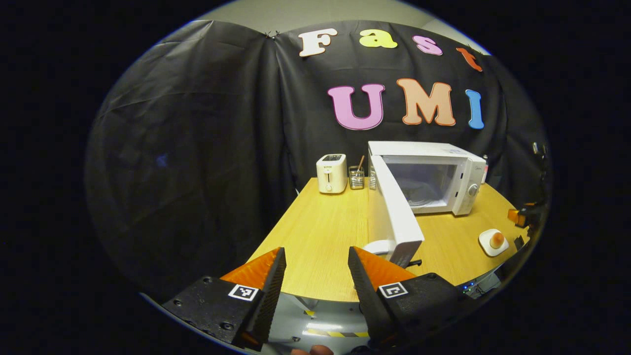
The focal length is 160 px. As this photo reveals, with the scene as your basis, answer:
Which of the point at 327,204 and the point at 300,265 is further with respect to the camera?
the point at 327,204

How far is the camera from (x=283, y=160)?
0.907 meters

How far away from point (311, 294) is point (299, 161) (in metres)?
0.798

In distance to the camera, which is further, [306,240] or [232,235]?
[232,235]

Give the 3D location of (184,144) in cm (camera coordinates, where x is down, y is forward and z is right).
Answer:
(-12.9, 35.9, -41.0)

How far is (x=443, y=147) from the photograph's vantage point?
43.4 cm

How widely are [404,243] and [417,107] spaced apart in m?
0.812

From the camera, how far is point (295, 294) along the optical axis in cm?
25.3

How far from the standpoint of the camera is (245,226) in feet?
1.979

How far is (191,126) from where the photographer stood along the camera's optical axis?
0.369m

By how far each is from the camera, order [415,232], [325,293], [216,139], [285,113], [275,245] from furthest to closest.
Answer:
[285,113], [216,139], [275,245], [325,293], [415,232]

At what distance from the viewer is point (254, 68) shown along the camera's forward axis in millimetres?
561

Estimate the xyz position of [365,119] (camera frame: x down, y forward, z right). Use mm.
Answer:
(-369, 743, 269)

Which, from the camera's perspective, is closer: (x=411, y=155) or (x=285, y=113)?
(x=411, y=155)

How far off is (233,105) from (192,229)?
0.557 m

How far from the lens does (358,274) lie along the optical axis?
0.097 m

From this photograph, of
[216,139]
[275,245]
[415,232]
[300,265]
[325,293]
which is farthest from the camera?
[216,139]

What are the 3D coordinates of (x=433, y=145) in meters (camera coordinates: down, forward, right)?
(-0.162, 0.488, 0.477)

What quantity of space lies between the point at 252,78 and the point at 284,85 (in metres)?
0.243

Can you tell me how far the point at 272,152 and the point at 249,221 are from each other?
42.3 centimetres

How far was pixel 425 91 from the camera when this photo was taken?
0.538 metres

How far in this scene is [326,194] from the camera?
2.342 feet

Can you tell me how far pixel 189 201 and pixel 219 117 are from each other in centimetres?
36.1
